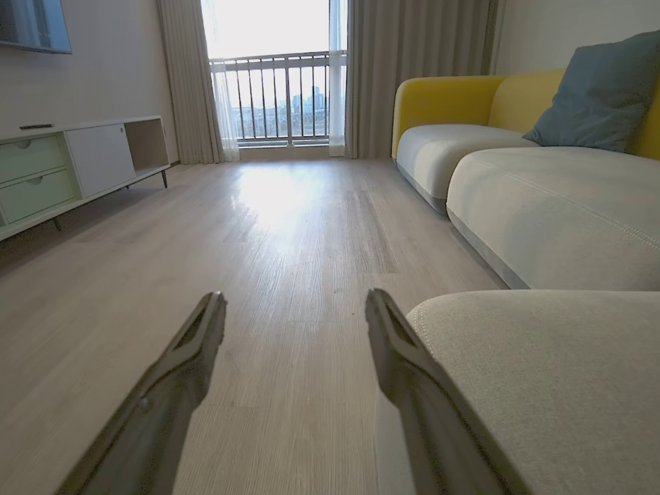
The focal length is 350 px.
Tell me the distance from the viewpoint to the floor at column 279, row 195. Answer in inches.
I'd estimate 85.8 in.
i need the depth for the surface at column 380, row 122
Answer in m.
Its depth is about 3.477 m.
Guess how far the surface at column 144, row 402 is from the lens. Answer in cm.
Roughly 6.7 cm.
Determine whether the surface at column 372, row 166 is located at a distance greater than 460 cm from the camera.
No
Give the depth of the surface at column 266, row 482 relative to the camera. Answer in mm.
It's about 550 mm away.
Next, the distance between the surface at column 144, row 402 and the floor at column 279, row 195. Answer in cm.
approx 216.1 cm
